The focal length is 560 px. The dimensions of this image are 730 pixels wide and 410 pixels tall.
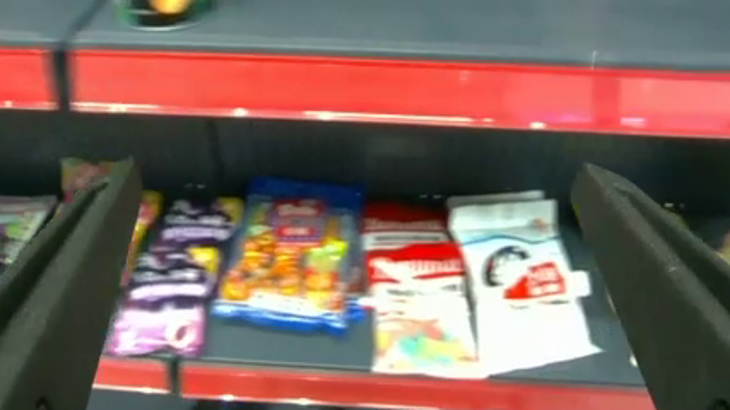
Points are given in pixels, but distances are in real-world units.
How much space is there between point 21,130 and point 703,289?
2.959 ft

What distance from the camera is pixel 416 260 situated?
2.354 feet

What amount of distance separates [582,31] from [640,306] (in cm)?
32.8

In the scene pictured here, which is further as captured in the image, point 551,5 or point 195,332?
point 195,332

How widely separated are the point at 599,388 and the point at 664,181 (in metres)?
0.34

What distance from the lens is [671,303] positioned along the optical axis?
0.10 m

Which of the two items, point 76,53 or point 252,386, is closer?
point 76,53

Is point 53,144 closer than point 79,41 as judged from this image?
No

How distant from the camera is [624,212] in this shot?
4.54 inches

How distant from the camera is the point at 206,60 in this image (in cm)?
35.4

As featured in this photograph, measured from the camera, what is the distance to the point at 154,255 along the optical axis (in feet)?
2.42

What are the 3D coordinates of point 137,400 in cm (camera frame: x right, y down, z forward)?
(-40.8, 35.2, 97.5)

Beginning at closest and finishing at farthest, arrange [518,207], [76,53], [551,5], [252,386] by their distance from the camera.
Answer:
[76,53] < [551,5] < [252,386] < [518,207]

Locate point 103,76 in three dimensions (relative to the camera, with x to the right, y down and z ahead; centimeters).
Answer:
(-17.3, -8.5, 35.7)

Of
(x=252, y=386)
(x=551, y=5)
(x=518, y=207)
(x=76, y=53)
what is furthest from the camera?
(x=518, y=207)

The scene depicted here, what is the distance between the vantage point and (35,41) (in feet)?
1.17

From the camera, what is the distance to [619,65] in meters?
0.36

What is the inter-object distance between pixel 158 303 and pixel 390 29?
18.65 inches

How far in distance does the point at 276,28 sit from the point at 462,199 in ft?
1.64

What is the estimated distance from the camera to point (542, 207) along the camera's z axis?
77.8 cm

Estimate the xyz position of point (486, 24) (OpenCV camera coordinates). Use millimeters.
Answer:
(83, -124, 393)

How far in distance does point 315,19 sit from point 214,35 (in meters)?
0.07

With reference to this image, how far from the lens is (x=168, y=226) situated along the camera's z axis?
77.3 cm
